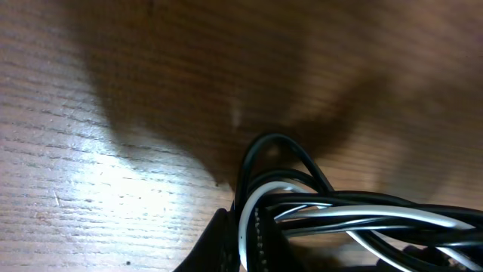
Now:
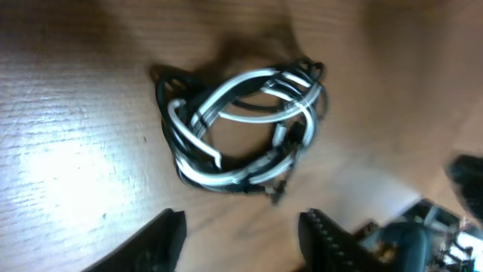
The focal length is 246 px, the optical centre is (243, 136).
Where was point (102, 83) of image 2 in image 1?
[196, 96]
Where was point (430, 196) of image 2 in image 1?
out of view
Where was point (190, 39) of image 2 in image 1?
[333, 72]
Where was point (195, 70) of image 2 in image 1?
[320, 115]
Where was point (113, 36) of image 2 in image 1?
[237, 37]
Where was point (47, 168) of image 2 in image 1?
[85, 184]
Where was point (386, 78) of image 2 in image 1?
out of view
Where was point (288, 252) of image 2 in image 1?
out of view
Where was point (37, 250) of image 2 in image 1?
out of view
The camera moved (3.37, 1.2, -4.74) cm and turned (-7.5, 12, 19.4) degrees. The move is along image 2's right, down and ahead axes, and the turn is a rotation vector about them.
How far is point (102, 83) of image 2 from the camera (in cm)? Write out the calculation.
In image 1: (196, 96)
Lens distortion: small
Without the rotation = (196, 96) rotated by (7.5, -12, -19.4) degrees = (121, 88)
Parallax in x = 121 - 102 = 19 px
Pixels from centre = 121 - 243 = -122 px
Depth = (focal length * move right - pixels from centre * move ahead) / parallax = (246 * 3.37 - (-122) * (-4.74)) / 19 = (829.02 - 578.28) / 19 = 250.74 / 19 = 13.2 cm
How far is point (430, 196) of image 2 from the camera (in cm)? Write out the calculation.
In image 1: out of view, so can't triangulate
Depth: about 75.5 cm
